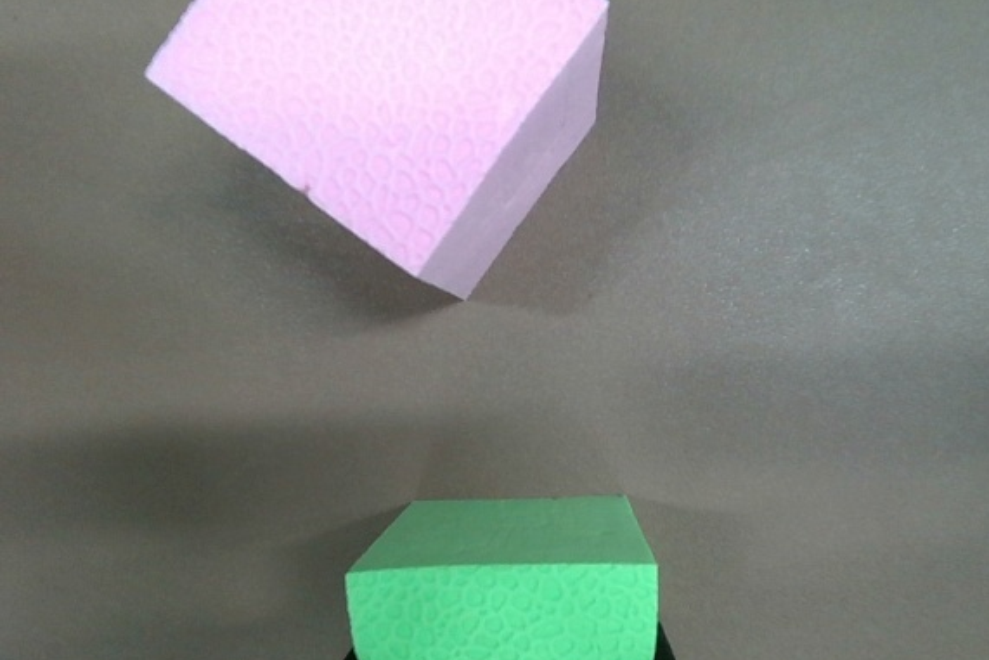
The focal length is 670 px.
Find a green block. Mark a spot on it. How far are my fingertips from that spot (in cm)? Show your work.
Where the fingertips would meet: at (514, 652), depth ≈ 16.4 cm
Green block: at (506, 614), depth ≈ 12.6 cm
Forward = object depth - fingertip depth = 12.6 - 16.4 = -3.8 cm
Right of the fingertips ≈ 0.1 cm
Down from the fingertips ≈ -2.1 cm
Distance = √(forward² + right² + down²) = √((-3.8)² + 0.1² + (-2.1)²) = 4.3 cm
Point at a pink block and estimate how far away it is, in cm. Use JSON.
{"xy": [421, 111], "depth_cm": 11.8}
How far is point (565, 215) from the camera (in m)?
0.181
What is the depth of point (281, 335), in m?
0.184
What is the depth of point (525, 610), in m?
0.126
